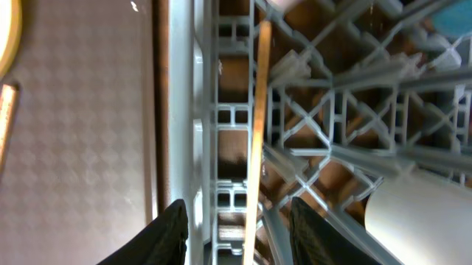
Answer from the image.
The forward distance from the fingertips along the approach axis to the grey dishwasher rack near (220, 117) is 0.107 m.
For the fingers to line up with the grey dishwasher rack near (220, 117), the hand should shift 0.011 m left.
